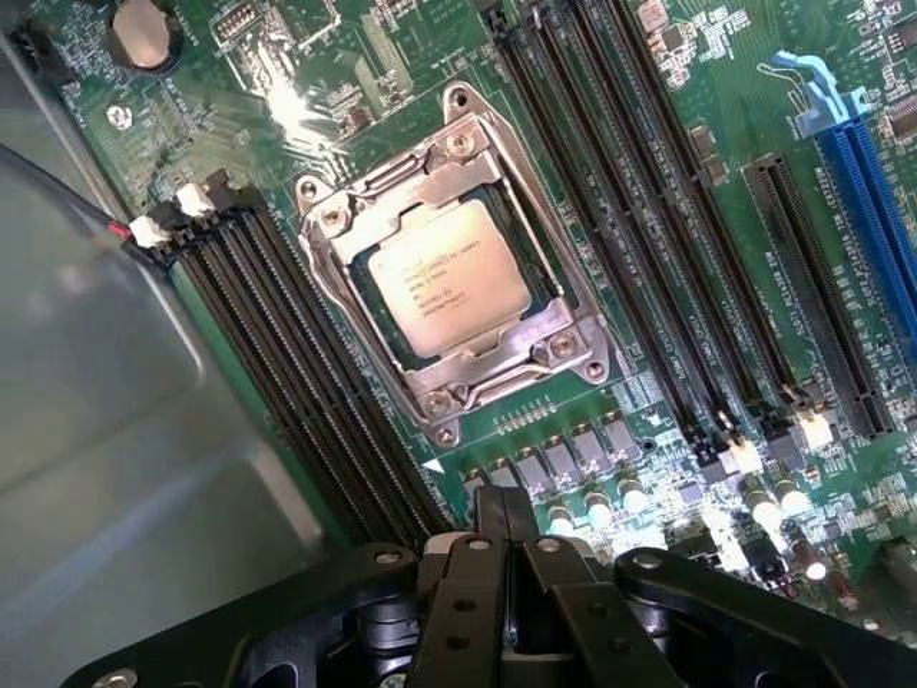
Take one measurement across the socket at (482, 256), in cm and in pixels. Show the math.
True span ≈ 7.6 cm
Opposite edges: (348, 323), (557, 219)
Span in pixels = √((557 - 348)² + (323 - 219)²) = 233 px
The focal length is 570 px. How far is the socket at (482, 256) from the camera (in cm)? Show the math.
Depth = focal length · true span / span in pixels = 570 · 7.6 / 233 = 18.6 cm
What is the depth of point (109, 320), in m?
0.172
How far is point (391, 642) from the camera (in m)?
0.102
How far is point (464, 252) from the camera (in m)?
0.174
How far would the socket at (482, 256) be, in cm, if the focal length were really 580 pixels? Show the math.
Depth = focal length · true span / span in pixels = 580 · 7.6 / 233 = 18.9 cm
